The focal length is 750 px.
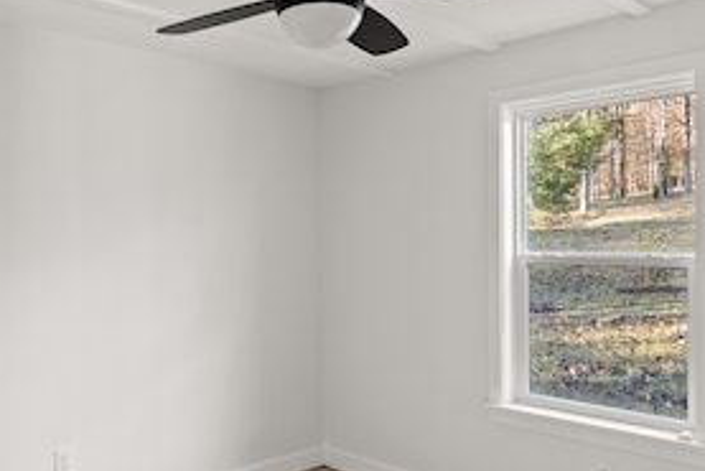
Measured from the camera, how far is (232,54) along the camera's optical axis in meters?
3.68

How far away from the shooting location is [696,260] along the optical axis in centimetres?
307

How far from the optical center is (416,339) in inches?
158

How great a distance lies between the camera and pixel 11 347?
3.08 metres

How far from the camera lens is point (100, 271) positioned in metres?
3.41

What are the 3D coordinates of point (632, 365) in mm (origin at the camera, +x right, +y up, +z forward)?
(1194, -560, 3376)

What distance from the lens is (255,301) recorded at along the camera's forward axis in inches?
163

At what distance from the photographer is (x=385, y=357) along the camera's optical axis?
4173 millimetres

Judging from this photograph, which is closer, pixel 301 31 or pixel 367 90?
pixel 301 31

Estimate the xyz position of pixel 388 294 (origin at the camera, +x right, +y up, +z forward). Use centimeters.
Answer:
(18, -32, 415)

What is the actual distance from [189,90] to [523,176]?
5.65 feet

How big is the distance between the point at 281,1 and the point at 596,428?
235 cm

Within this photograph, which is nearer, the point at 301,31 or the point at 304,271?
the point at 301,31

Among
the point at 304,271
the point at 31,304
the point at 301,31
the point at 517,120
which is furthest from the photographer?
the point at 304,271

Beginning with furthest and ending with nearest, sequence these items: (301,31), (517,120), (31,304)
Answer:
(517,120), (31,304), (301,31)

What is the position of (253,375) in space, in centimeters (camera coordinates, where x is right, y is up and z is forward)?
(-57, -78, 413)

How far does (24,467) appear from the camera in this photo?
10.2 ft

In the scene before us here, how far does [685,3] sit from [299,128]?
6.84ft

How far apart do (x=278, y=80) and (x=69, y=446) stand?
87.4 inches

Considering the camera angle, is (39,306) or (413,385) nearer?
(39,306)

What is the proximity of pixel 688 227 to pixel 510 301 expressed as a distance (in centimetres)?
87

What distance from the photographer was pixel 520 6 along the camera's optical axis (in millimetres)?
3049

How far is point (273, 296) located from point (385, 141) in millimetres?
1073
